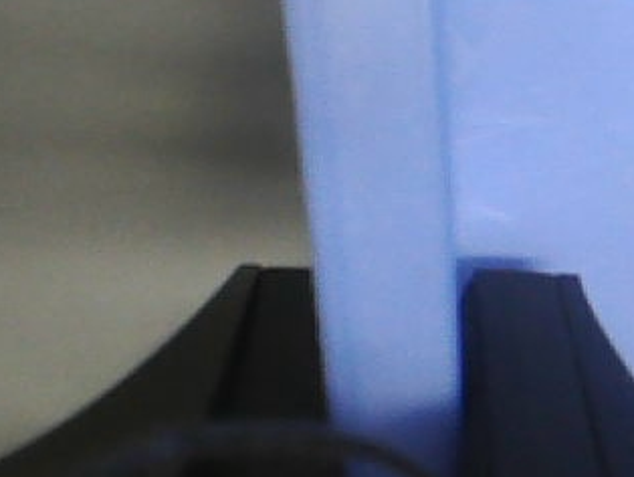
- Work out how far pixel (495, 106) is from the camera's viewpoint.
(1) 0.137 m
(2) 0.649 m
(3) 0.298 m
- (1)
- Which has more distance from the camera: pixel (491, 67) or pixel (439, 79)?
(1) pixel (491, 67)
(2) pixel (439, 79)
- (1)
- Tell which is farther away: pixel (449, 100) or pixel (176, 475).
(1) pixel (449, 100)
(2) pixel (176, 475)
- (1)
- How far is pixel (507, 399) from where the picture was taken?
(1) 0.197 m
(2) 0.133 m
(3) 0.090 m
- (3)
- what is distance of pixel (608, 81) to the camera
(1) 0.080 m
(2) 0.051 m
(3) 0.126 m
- (3)
